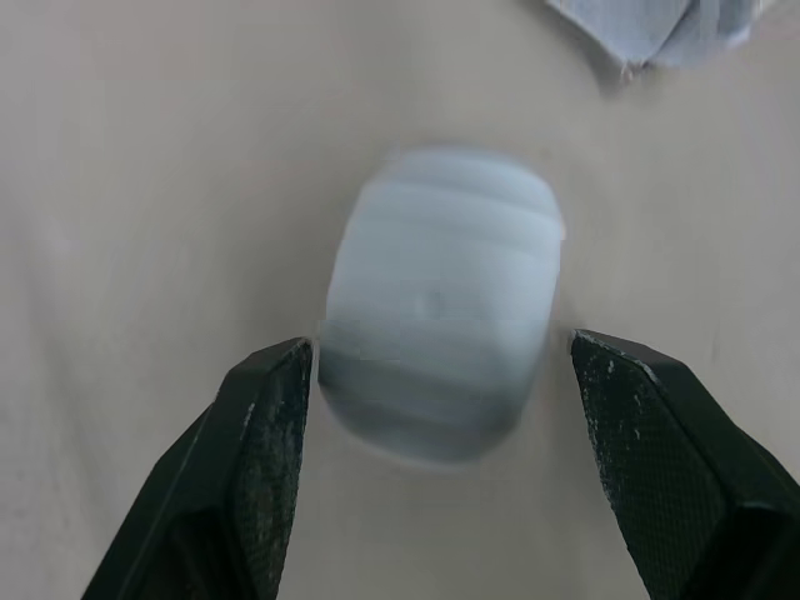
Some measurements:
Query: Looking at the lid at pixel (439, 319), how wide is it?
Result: 4.0 cm.
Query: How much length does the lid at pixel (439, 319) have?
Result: 6.0 cm.
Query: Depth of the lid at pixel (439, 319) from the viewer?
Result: 8.7 cm.
